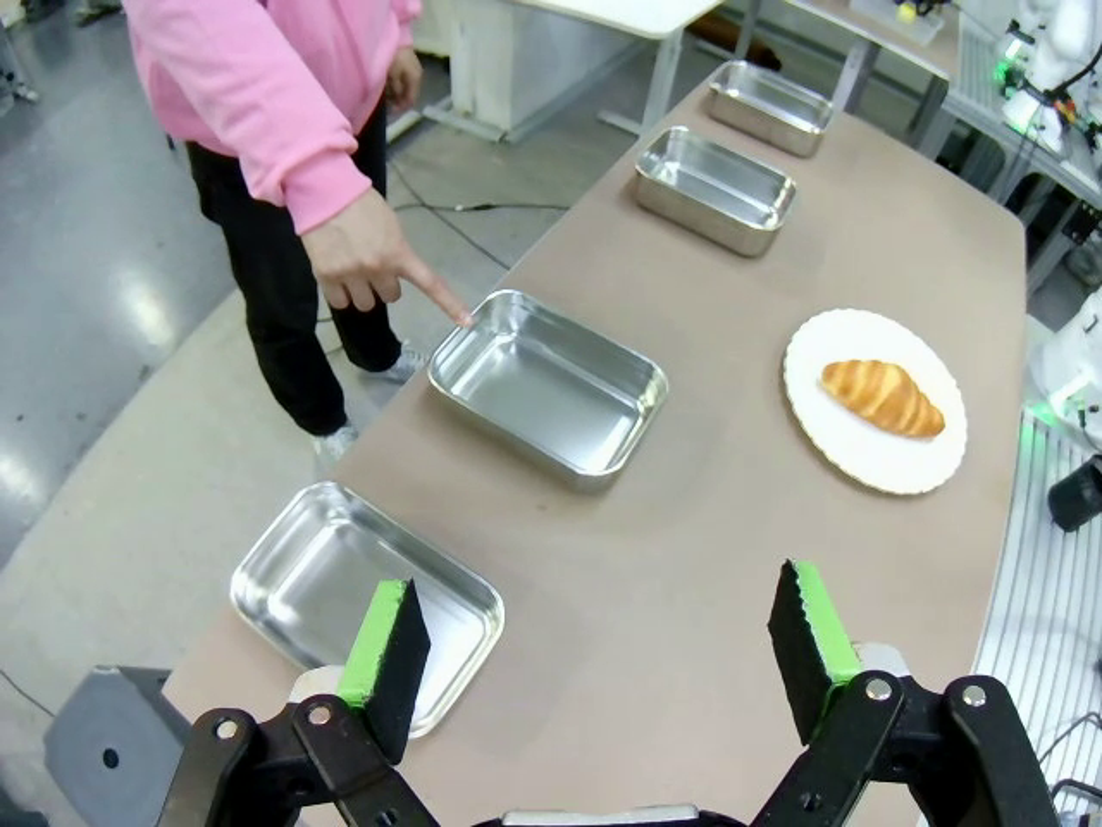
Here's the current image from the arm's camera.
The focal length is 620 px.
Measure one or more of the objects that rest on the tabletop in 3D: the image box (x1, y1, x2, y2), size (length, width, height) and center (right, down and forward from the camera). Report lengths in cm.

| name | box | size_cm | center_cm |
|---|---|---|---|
| rectangular metal tray | [429, 289, 668, 491] | [18.3, 13.4, 5.2] | [-0.7, -1.9, 54.2] |

